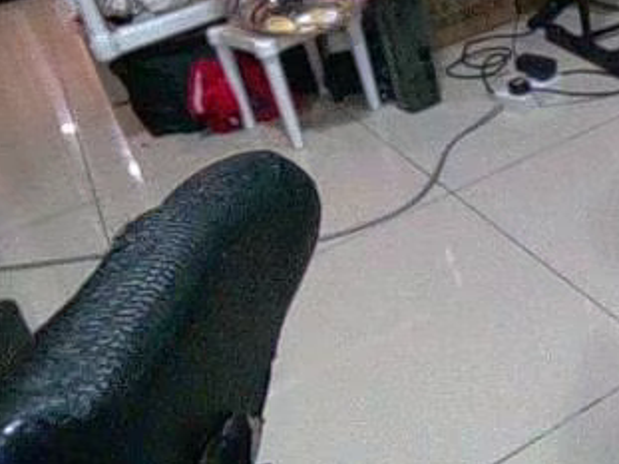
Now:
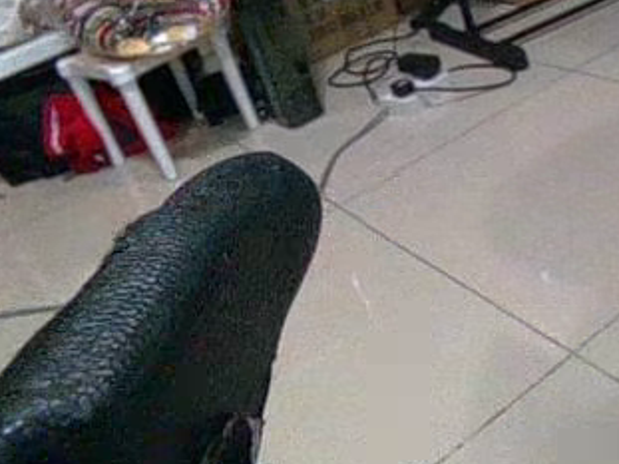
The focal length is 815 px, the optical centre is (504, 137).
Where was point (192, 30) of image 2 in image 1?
[332, 14]
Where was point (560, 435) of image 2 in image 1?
out of view
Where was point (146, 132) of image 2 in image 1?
[280, 102]
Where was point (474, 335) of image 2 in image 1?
[575, 329]
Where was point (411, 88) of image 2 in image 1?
[526, 87]
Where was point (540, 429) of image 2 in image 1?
out of view
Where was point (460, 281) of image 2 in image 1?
[564, 277]
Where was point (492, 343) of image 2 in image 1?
[591, 338]
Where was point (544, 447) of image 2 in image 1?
out of view
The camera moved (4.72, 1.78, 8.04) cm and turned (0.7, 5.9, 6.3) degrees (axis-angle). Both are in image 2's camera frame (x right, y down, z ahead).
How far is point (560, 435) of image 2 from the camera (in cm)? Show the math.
Same point in image 1: out of view, so can't triangulate
Depth ~ 83.8 cm
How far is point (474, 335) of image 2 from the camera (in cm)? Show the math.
Same point in image 1: (575, 329)
Lens distortion: small
Corrected for the turn = (575, 329) rotated by (-0.7, -5.9, -6.3) degrees = (512, 334)
Disparity in x = 512 - 474 = 38 px
Pixels from centre = 512 - 504 = 8 px
Depth = (focal length * move right - pixels from centre * move ahead) / disparity = (815 * 4.72 - 8 * 8.04) / 38 = (3846.8 - 64.32) / 38 = 3782.48 / 38 = 99.5 cm
